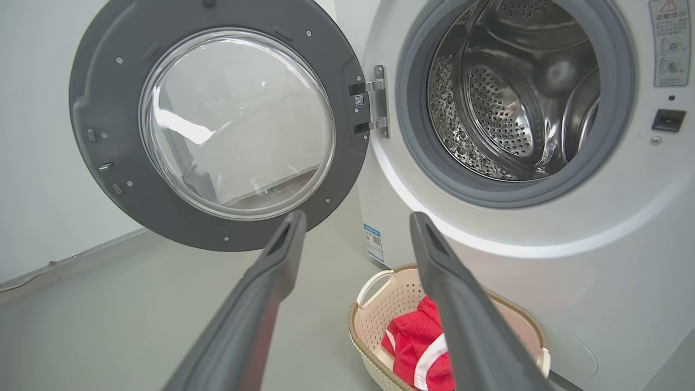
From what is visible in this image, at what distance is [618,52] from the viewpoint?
22.3 cm

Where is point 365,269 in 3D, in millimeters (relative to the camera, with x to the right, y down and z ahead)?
(51, 190, 690)

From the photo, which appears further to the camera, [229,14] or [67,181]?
[67,181]

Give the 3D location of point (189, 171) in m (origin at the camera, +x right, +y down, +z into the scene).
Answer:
(-0.201, -0.031, 0.342)

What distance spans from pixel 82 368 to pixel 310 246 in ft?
1.88

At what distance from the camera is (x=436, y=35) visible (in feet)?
1.21

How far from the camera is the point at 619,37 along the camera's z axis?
22.0cm

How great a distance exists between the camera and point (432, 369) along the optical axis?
35.5cm

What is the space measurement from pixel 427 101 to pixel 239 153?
1.022ft

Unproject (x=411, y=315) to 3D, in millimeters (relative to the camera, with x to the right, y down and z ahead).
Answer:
(111, 202, 448)

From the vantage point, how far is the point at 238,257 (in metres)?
0.80

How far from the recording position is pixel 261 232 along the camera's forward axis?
1.467 ft

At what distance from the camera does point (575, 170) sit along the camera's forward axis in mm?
284

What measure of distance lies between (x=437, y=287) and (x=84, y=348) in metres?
0.88

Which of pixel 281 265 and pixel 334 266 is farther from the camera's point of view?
pixel 334 266

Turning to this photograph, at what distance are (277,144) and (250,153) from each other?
4.1cm

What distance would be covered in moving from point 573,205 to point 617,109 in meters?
0.11

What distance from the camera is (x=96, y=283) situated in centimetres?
82.7

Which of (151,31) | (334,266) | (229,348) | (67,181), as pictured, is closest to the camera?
(229,348)

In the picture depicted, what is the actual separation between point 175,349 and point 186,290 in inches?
7.35

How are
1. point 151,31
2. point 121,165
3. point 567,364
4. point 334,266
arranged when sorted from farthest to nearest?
point 334,266
point 567,364
point 121,165
point 151,31

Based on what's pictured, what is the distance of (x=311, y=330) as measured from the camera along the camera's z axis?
1.827 ft
